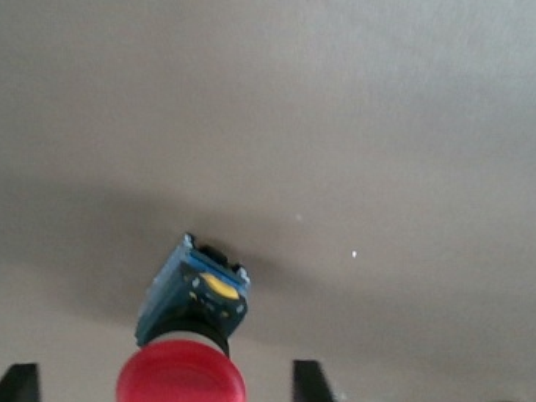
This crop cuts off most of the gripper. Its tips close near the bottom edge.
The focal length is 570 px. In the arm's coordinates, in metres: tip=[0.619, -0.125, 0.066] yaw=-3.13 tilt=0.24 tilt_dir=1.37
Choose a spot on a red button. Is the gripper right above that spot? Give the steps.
Red button: at (181, 396)
Spot straight below the gripper: (168, 380)
Offset right in the image ~ 0.004 m
Offset up in the image ~ -0.006 m
Image right, in the arm's axes = (cos(yaw), sin(yaw)) = (cos(-3.13), sin(-3.13)) = (-1.000, -0.012)
Image up, in the arm's axes = (-sin(yaw), cos(yaw)) = (0.012, -1.000)
Move = offset right * image right + offset up * image up = 0.004 * (-1.000, -0.012) + (-0.006) * (0.012, -1.000) = (-0.004, 0.006) m
Goal = tip + move = (0.619, -0.125) + (-0.004, 0.006) = (0.615, -0.119) m
Length of the move = sqrt((-0.004)**2 + 0.006**2) = 0.007 m
Lined up (within 0.02 m)? 0.007 < 0.02, so yes
